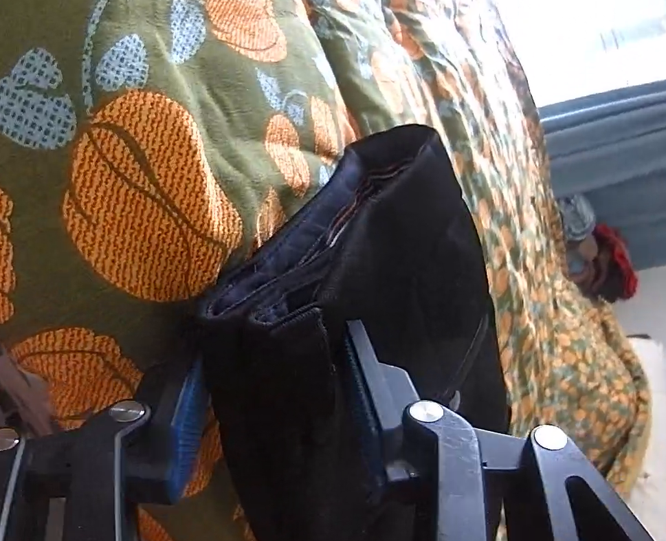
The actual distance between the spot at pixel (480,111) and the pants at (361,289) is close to 23.5 inches.
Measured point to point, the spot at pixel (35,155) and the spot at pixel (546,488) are 5.2 inches apart.
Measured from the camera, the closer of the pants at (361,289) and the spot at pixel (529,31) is the pants at (361,289).
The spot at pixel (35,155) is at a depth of 3.3 inches.
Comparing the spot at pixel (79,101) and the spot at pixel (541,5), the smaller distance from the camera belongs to the spot at pixel (79,101).
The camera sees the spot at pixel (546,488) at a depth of 2.3 inches.
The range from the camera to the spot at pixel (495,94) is 32.5 inches.
